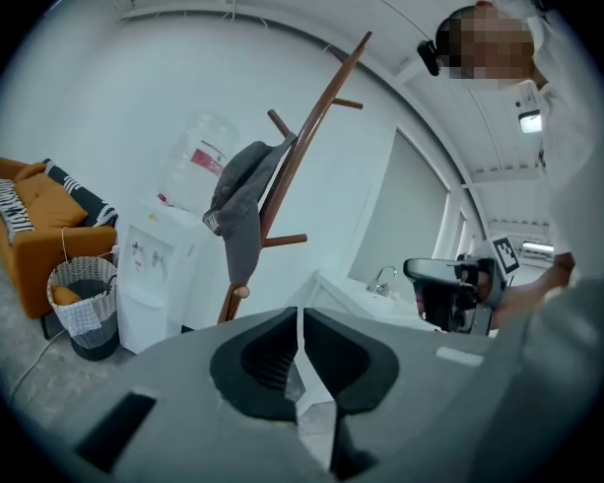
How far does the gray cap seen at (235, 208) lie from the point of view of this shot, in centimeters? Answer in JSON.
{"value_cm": 21.0}

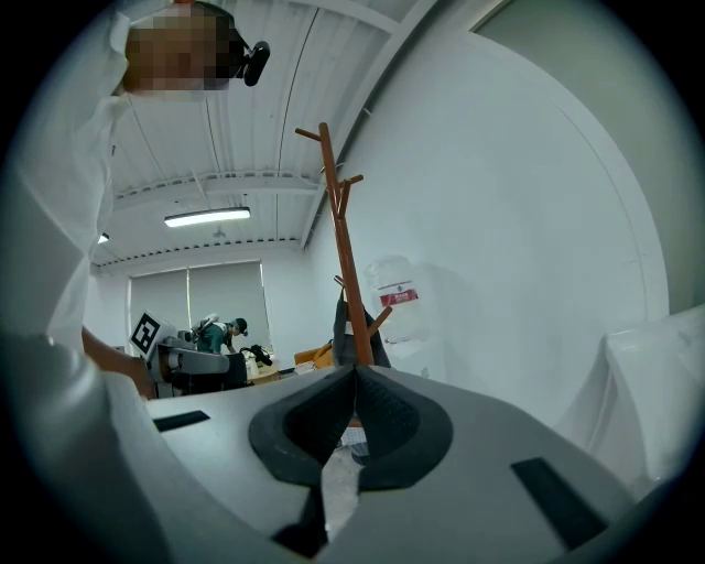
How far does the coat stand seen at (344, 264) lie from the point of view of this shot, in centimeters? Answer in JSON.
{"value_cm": 37.5}

